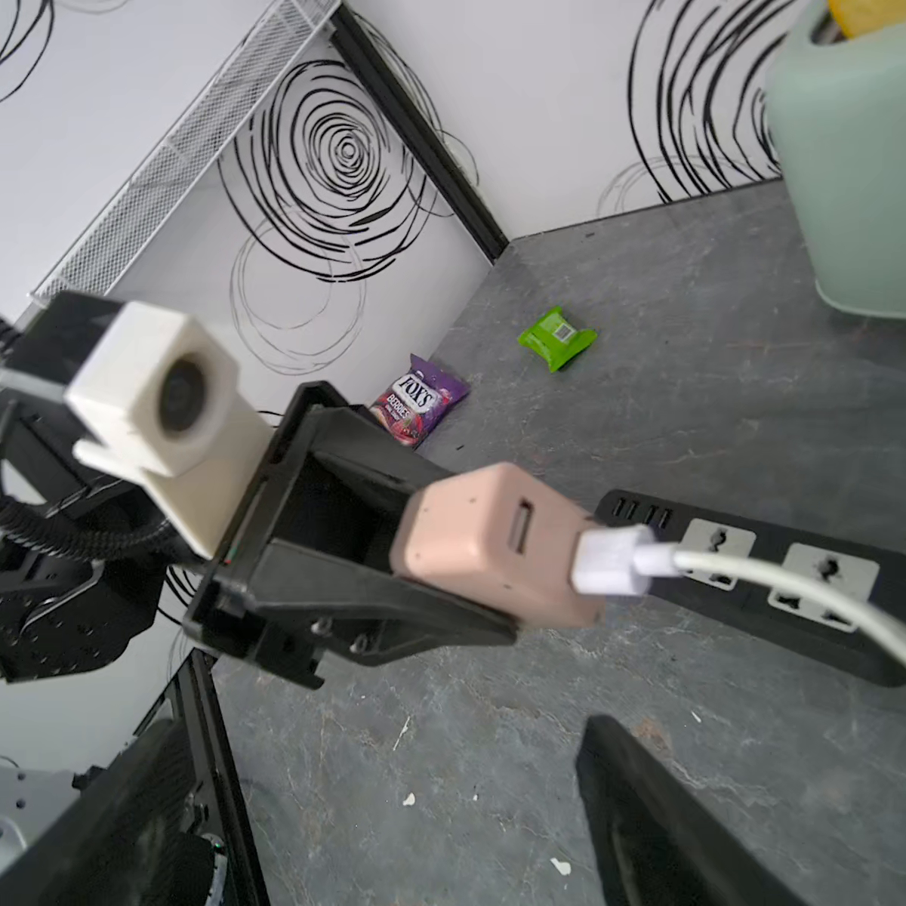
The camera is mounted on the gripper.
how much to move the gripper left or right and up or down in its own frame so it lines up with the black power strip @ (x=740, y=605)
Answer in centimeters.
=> 17.8 cm right; 9.2 cm down.
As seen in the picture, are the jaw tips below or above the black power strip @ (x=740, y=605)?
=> Below.
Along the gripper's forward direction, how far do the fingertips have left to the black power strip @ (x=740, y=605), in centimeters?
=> 13.6 cm.
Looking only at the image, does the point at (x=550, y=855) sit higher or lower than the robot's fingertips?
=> Lower.
